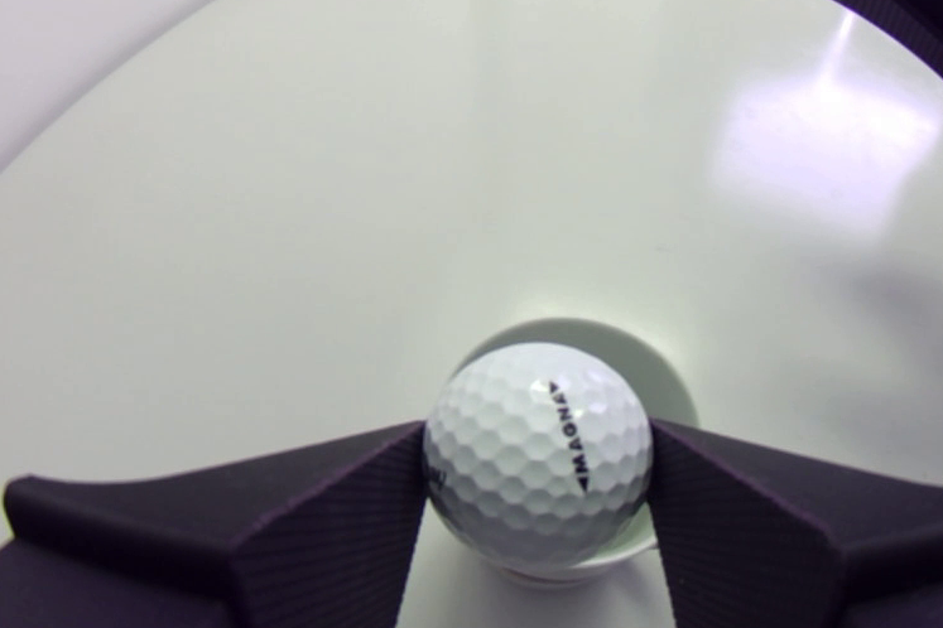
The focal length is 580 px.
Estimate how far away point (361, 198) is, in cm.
35.9
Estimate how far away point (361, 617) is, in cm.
8.6
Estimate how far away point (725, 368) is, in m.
0.294
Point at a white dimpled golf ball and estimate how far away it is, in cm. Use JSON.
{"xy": [538, 445], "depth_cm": 10.9}
